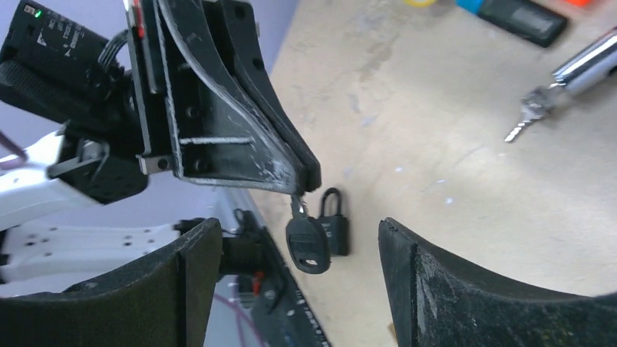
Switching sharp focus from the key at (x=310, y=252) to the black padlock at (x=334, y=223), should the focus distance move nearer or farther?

Farther.

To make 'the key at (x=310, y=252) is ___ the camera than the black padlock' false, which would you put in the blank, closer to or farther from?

Farther from.

